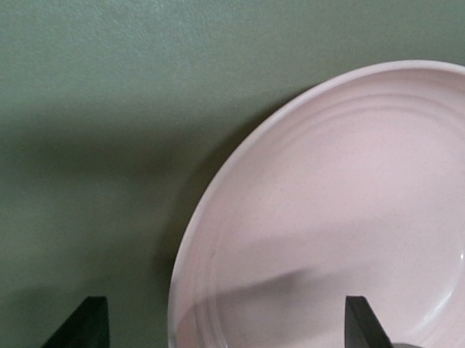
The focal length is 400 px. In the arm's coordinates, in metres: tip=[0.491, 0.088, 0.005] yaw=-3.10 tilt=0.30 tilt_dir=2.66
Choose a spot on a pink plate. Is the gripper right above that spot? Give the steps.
Pink plate: at (405, 185)
Spot straight below the gripper: (222, 290)
Offset right in the picture ≈ 0.091 m
Offset up in the picture ≈ 0.037 m
Picture right, in the arm's axes = (cos(yaw), sin(yaw)) = (cos(-3.10), sin(-3.10)) = (-0.999, -0.042)
Picture up, in the arm's axes = (-sin(yaw), cos(yaw)) = (0.042, -0.999)
Move = offset right × picture right + offset up × picture up = 0.091 × (-0.999, -0.042) + 0.037 × (0.042, -0.999) = (-0.089, -0.041) m
Target = tip + move = (0.491, 0.088) + (-0.089, -0.041) = (0.402, 0.047) m
Length of the move = √((-0.089)² + (-0.041)²) = 0.098 m
Lined up (within 0.02 m)? 0.098 ≥ 0.02, so no
